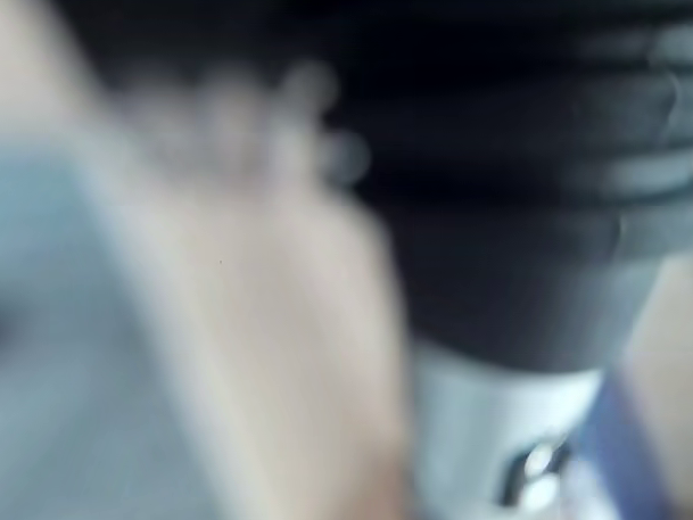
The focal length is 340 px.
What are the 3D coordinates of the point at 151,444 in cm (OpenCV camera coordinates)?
(-28.0, 26.6, 49.3)

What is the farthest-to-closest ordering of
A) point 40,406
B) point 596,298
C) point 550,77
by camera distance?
1. point 40,406
2. point 596,298
3. point 550,77

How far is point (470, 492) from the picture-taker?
0.151 meters

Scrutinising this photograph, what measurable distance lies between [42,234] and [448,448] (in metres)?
0.569

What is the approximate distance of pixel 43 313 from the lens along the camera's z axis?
0.453 meters

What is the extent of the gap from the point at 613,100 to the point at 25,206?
0.623 m

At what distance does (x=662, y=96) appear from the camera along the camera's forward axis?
80 mm

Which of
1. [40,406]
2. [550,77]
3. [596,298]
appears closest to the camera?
[550,77]

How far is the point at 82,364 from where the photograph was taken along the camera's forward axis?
0.466 metres

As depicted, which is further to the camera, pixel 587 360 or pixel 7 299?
pixel 7 299

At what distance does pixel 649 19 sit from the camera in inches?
2.58

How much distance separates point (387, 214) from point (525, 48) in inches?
1.99

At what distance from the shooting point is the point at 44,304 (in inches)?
17.95

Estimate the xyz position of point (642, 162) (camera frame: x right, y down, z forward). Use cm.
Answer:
(7.4, -2.5, 8.7)

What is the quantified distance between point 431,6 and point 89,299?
56.7 centimetres

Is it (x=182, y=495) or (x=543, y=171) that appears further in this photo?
(x=182, y=495)

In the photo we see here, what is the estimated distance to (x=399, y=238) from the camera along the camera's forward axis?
0.341 feet

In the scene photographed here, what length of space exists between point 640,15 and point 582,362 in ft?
0.381

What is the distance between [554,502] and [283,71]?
0.200 m

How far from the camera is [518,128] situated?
8.7 centimetres

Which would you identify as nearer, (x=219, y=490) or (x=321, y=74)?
(x=321, y=74)

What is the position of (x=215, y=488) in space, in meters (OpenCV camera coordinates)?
(-0.204, 0.357, 0.531)

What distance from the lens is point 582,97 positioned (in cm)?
8.1
